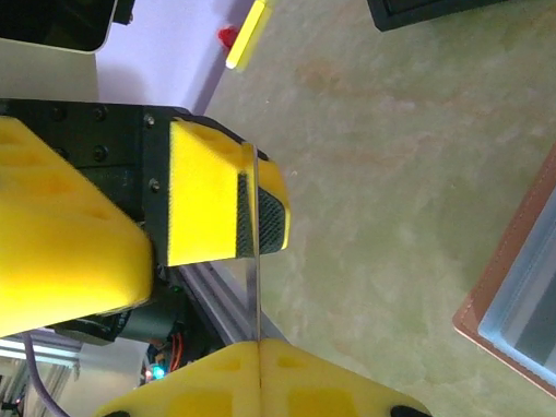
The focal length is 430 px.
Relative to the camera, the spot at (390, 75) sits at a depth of 32.6 cm.
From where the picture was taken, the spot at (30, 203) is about 8.1 cm away.
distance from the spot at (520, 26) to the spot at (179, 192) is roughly 22.3 cm
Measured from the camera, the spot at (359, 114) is 34.2 cm away.
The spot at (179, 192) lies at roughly 15.9 cm from the camera.
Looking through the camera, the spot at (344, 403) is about 7.1 cm away.
